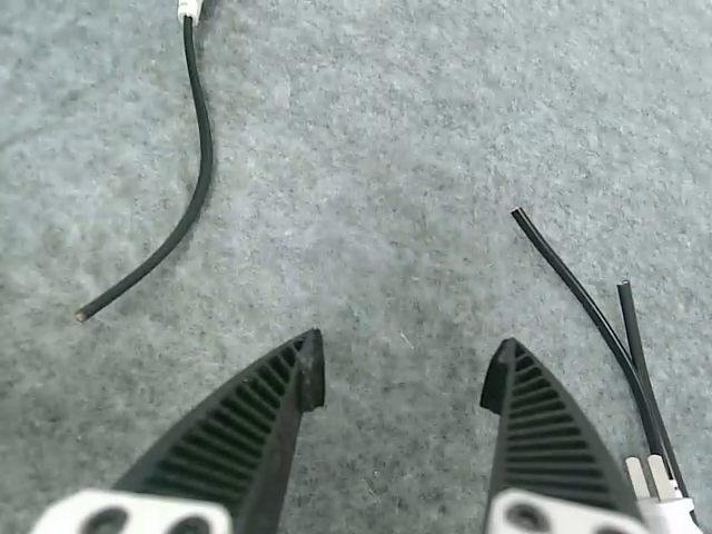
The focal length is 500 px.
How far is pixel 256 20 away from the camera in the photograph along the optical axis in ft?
0.663

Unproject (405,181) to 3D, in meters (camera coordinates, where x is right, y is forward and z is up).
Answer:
(0.022, 0.200, 0.032)

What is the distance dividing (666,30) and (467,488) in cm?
28.8

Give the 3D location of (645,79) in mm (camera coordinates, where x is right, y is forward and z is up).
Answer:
(160, 274, 99)

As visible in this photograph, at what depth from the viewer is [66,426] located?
0.139 metres

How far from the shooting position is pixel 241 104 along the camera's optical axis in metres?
0.188

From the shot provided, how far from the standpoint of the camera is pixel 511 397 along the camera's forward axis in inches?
4.15

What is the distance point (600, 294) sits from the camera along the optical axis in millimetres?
214

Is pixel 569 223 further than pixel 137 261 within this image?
Yes

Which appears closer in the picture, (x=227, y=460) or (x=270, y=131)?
(x=227, y=460)

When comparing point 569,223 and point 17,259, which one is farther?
point 569,223

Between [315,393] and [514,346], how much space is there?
50 mm

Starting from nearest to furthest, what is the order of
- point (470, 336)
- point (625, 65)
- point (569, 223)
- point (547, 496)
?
point (547, 496) < point (470, 336) < point (569, 223) < point (625, 65)

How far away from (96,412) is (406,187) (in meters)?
0.131

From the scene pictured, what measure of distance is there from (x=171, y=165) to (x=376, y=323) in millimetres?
89

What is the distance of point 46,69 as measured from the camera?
16.9cm

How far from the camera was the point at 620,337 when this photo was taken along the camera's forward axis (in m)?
0.209

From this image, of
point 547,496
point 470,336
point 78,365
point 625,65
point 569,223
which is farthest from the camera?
point 625,65

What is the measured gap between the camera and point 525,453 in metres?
0.089

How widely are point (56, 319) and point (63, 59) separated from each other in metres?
0.090

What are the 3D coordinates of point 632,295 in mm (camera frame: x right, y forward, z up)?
(122, 220, -14)

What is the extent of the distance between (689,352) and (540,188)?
0.096 meters

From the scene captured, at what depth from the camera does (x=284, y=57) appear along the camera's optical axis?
0.659 ft
